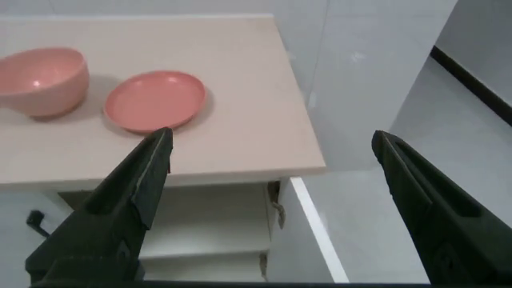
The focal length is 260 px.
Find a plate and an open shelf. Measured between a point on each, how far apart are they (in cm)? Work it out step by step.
Plate: pixel (154, 101), depth ≈ 48.5 cm
Open shelf: pixel (207, 224), depth ≈ 71.9 cm
Gap across the image ≈ 31.0 cm
Depth gap = 71.9 - 48.5 = 23.4 cm
Straight-line distance = √(gap across the image² + depth gap²) = √(31.0² + 23.4²) = 38.8 cm
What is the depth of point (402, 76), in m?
1.045
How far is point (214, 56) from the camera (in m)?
0.618
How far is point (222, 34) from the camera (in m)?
0.703
